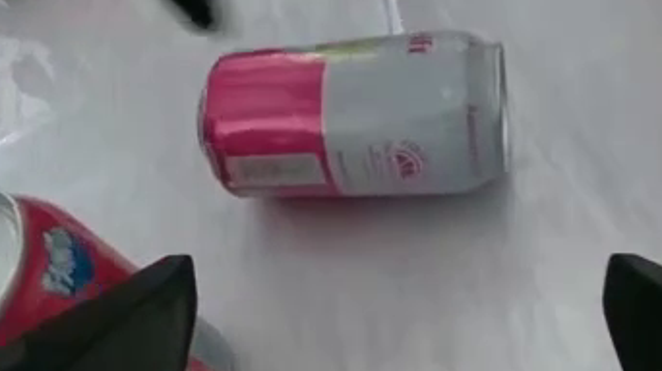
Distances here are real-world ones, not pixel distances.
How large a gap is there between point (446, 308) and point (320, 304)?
0.173 ft

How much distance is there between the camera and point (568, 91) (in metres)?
0.288

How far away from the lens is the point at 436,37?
23.5 cm

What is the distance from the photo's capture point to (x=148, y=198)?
1.079ft

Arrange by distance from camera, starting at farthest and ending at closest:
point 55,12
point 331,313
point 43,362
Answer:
1. point 55,12
2. point 331,313
3. point 43,362

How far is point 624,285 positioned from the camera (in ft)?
0.333

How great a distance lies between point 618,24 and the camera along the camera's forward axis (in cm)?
29.9

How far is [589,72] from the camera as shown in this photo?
0.951 ft

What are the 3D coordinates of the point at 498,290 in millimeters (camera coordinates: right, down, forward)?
(66, 41, 247)

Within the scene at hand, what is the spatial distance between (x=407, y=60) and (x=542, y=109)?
89 millimetres

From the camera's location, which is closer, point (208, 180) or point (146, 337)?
point (146, 337)

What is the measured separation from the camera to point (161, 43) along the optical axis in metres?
0.396

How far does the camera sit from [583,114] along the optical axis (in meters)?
0.279

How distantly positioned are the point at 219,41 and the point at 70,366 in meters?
0.332

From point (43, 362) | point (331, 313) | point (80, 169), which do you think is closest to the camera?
point (43, 362)

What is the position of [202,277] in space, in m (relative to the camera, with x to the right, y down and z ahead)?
(-0.059, 0.042, 0.292)

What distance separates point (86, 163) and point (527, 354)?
255mm

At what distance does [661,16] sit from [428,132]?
0.154m

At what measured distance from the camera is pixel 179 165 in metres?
0.334

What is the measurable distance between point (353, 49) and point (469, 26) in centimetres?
10.9

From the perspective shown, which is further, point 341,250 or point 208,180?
point 208,180

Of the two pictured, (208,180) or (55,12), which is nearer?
(208,180)

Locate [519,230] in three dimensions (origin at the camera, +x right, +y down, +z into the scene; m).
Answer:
(0.078, 0.019, 0.258)
